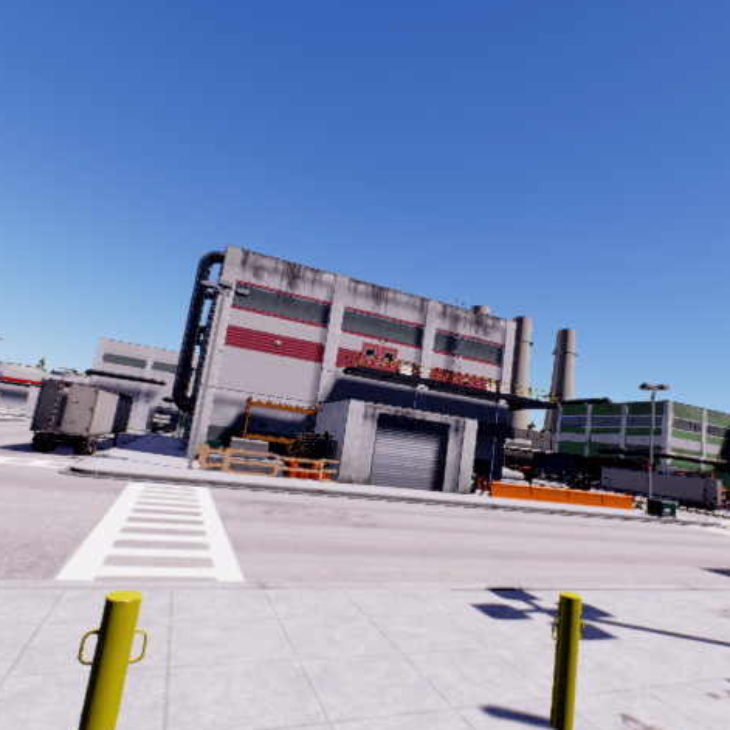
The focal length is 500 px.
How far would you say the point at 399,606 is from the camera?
7.63 meters

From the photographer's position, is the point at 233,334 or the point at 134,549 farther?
the point at 233,334

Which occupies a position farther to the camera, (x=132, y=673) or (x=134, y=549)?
(x=134, y=549)

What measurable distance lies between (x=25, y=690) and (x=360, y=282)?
36.3 m

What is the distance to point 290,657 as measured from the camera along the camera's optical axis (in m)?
5.53

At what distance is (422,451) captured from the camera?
31.4 m

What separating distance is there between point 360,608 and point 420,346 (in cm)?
3401

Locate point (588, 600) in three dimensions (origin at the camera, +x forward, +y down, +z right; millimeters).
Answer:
(9061, 4524, 4290)

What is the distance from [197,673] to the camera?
5015 mm

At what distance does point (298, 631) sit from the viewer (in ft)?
20.6

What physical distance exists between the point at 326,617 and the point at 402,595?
181 centimetres

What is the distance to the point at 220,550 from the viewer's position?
11.1 meters

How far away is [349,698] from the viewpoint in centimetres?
476

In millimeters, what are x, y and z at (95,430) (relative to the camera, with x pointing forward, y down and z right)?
(30470, 3842, -15411)

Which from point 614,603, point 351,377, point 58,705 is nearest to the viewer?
point 58,705

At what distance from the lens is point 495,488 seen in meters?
32.3

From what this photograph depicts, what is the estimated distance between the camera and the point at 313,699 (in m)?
4.68

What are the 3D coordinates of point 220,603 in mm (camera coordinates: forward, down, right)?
(7039, 3300, -1941)

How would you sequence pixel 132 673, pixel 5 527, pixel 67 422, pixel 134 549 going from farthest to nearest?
pixel 67 422, pixel 5 527, pixel 134 549, pixel 132 673

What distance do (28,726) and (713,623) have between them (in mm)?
10039

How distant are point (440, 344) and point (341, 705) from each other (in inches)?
1487

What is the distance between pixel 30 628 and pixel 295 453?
24.7m

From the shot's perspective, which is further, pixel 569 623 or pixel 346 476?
pixel 346 476
